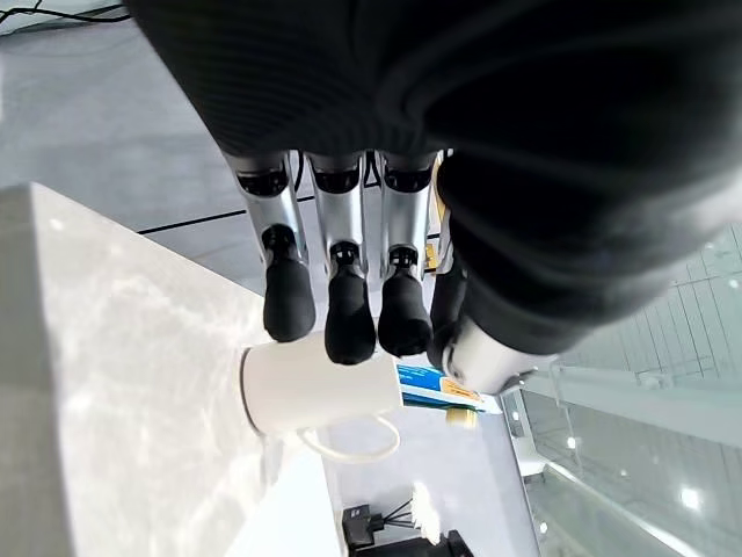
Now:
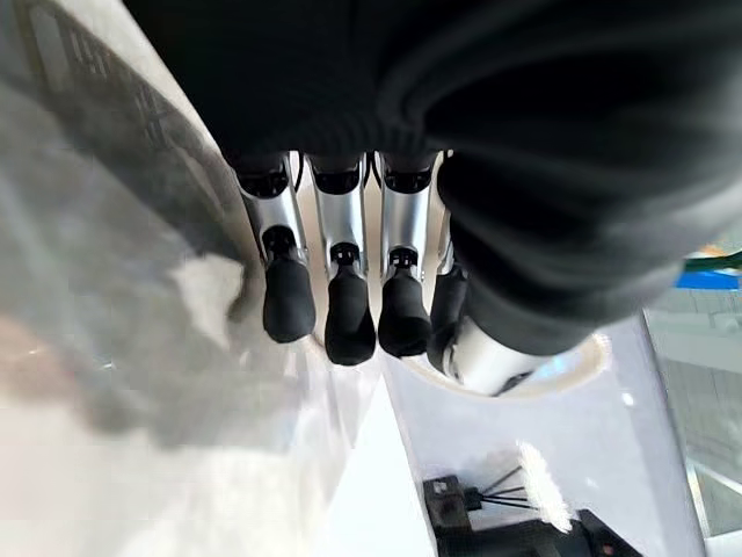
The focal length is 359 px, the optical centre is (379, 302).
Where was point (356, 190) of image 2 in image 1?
on the gripper
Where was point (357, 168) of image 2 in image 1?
on the gripper
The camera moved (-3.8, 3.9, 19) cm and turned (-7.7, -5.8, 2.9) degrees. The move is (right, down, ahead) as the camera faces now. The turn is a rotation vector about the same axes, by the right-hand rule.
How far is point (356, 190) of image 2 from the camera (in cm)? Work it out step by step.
In image 1: it moves with the camera, so can't triangulate
Depth by eye ~ 12.7 cm
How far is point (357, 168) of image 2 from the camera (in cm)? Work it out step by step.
In image 1: it moves with the camera, so can't triangulate
Depth by eye ~ 12.0 cm
